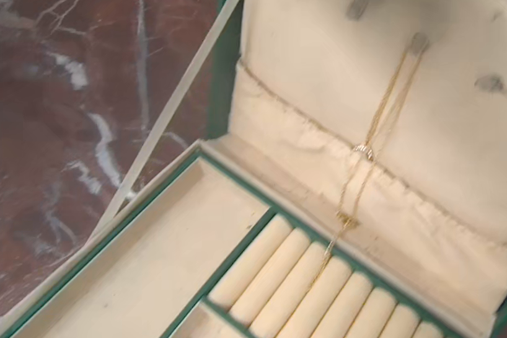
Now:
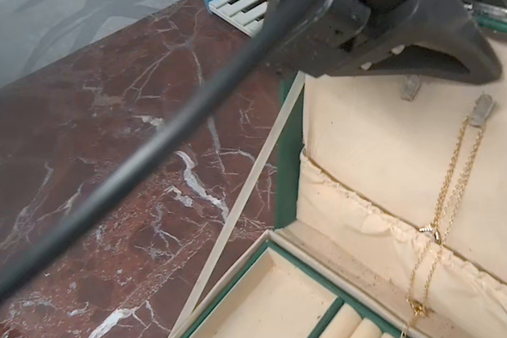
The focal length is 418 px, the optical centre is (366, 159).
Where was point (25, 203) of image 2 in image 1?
out of view
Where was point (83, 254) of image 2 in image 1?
out of view
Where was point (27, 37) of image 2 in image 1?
out of view
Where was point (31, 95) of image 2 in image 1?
out of view
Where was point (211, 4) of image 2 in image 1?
out of view
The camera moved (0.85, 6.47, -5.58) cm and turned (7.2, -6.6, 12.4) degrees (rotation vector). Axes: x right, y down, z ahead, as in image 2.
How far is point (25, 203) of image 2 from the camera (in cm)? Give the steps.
Match in image 1: out of view, so can't triangulate
Depth ~ 40.9 cm
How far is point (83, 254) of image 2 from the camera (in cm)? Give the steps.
Match in image 1: out of view, so can't triangulate
Depth ~ 36.7 cm
